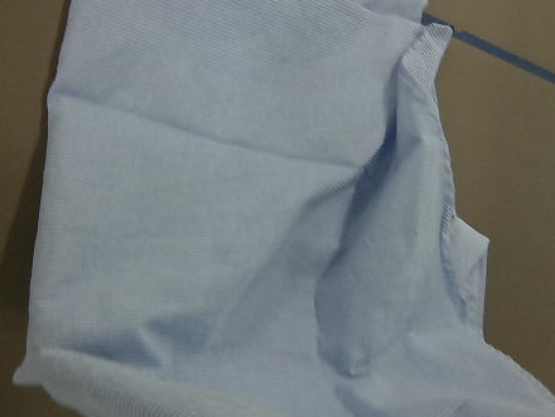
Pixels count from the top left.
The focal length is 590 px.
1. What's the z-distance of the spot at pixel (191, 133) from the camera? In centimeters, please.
38.5 centimeters
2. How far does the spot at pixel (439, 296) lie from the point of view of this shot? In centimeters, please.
48.2 centimeters
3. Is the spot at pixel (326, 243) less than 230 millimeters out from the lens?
No
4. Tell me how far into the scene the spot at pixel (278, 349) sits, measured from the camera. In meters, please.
0.412 meters
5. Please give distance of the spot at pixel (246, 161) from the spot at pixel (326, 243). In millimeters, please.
86 millimeters
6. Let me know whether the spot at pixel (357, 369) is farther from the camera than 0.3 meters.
Yes
